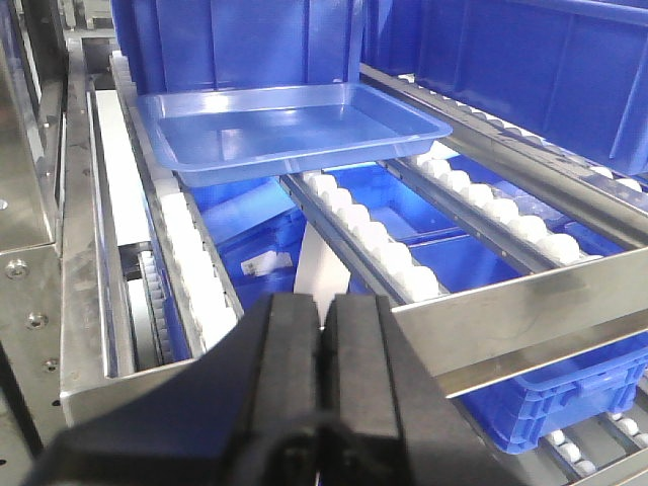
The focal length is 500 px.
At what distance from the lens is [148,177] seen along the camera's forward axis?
492 millimetres

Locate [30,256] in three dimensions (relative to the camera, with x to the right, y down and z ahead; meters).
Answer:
(-0.189, 0.024, 0.339)

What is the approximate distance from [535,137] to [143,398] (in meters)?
0.628

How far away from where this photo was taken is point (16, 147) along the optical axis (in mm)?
299

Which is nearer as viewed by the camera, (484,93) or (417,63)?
(484,93)

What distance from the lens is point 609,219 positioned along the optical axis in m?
0.464

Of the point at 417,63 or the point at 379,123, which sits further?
the point at 417,63

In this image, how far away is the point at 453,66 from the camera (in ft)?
2.619

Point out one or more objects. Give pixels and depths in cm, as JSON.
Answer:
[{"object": "light blue tray", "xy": [289, 127], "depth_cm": 65.8}]

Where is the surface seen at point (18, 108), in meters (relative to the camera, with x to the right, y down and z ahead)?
(-0.171, -0.065, 0.295)

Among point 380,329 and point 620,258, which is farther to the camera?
point 620,258

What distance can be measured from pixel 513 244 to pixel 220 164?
279 millimetres

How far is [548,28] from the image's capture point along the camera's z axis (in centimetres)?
61.6

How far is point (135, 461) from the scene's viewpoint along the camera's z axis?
0.180 feet

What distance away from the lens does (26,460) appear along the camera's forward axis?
0.440 m

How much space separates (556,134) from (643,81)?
11.6 centimetres

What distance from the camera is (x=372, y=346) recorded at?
9.3 centimetres

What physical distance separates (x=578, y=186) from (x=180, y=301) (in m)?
0.387
